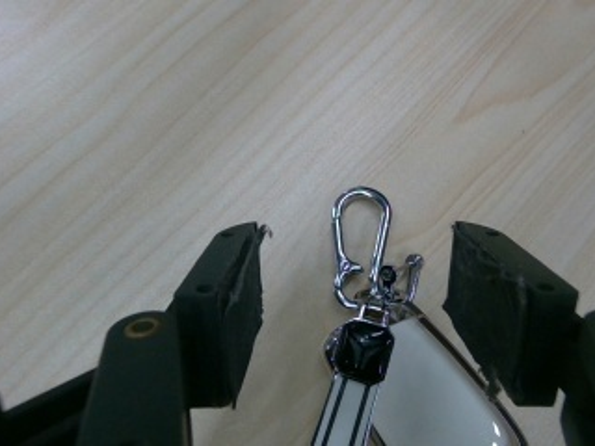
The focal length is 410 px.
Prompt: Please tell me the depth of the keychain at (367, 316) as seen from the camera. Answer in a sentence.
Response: It's 12.3 centimeters away.

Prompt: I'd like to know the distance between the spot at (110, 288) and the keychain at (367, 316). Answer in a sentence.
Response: The distance is about 9.3 centimeters.

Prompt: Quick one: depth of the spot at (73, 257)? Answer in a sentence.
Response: That's 15.3 centimeters.

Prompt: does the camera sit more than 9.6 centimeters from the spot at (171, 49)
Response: Yes.

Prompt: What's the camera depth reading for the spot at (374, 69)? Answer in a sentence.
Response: I'd say 16.7 centimeters.

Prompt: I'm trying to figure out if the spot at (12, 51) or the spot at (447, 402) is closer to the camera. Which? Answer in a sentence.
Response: The spot at (447, 402) is nearer.

